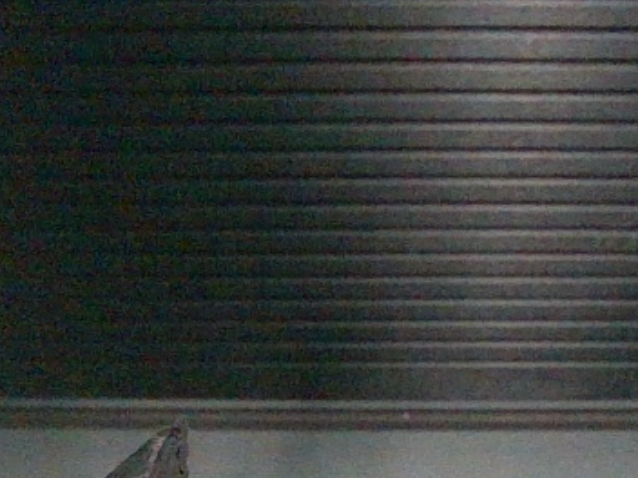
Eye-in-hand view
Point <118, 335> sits 0.668 metres from the camera.
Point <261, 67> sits 0.549 metres from the camera.
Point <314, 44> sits 0.537 metres from the camera.
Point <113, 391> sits 0.692 metres from the camera.
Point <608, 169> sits 0.548 metres from the camera.
